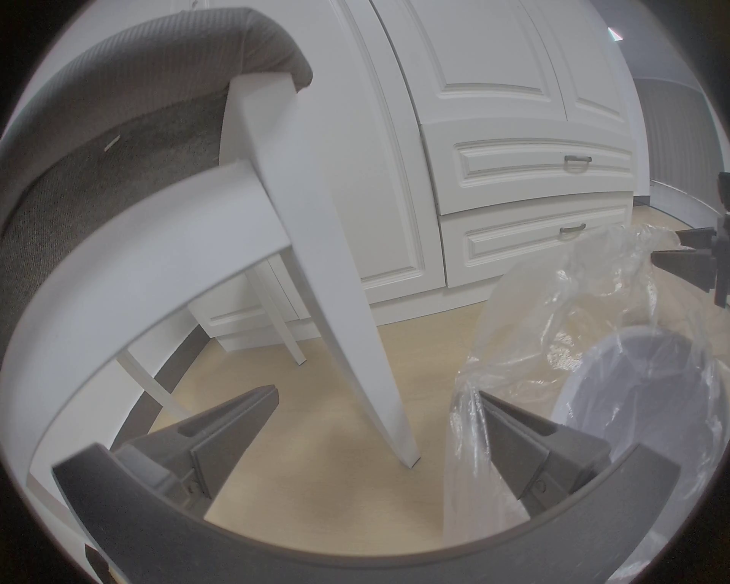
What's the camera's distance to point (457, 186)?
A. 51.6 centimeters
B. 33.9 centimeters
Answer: B. 33.9 centimeters
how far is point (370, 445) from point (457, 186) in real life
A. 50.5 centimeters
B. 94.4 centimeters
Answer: A. 50.5 centimeters
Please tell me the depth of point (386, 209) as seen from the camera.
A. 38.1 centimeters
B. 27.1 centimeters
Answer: A. 38.1 centimeters
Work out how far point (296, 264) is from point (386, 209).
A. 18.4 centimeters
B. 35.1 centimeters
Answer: B. 35.1 centimeters
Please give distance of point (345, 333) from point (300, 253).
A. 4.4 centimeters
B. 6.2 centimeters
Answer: A. 4.4 centimeters
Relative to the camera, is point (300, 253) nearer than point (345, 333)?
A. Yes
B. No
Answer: A. Yes
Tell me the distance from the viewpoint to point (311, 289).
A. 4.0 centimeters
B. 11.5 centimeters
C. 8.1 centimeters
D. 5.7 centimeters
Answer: C. 8.1 centimeters
